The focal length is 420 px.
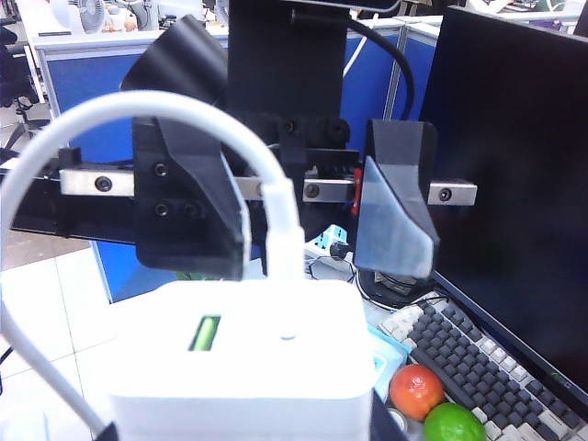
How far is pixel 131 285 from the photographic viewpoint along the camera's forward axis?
784 millimetres

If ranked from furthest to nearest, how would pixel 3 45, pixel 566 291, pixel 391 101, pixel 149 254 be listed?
1. pixel 3 45
2. pixel 391 101
3. pixel 566 291
4. pixel 149 254

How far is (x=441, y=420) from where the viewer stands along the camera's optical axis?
0.573 meters

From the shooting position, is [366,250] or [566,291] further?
[566,291]

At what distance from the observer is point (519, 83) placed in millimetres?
441

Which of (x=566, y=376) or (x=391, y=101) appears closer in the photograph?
(x=566, y=376)

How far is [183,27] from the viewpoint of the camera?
23.3 centimetres

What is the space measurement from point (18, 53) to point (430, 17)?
2.549 metres

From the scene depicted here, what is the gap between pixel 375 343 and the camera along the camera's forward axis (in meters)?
0.696

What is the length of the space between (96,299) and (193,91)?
6.222ft

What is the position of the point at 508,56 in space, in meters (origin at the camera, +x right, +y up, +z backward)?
(0.221, 0.172, -0.444)

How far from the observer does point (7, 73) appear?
241.5cm

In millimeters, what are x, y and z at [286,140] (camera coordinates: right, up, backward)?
(-6, 34, -182)

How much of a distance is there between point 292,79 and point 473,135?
387 mm

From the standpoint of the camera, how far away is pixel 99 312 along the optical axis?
1.812 m

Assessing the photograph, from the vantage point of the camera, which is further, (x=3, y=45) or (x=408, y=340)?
(x=3, y=45)

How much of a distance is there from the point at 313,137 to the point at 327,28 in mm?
46

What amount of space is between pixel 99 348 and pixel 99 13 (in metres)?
1.481

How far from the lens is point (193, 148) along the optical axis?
0.152m

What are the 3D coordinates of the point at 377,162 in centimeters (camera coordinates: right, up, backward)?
(3.0, 2.2, -16.3)

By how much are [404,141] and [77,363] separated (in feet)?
5.845

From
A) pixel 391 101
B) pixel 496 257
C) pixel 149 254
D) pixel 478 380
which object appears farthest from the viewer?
pixel 391 101

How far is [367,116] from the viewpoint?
0.859 m
